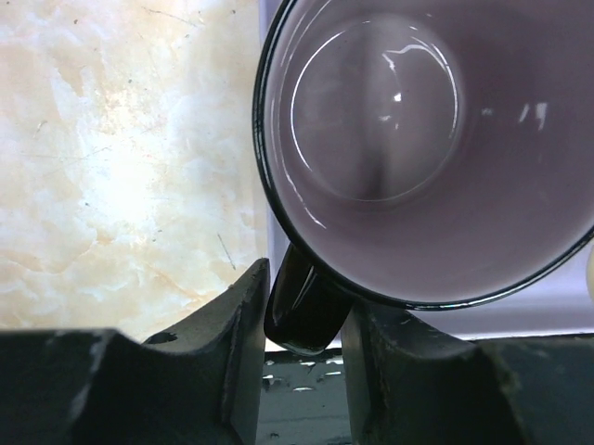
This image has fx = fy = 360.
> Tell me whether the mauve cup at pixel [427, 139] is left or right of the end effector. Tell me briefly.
The lateral correction needed for the mauve cup at pixel [427, 139] is to the right.
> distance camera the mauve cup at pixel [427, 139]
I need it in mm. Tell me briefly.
Along the camera's viewing axis, the mauve cup at pixel [427, 139] is 157 mm out.
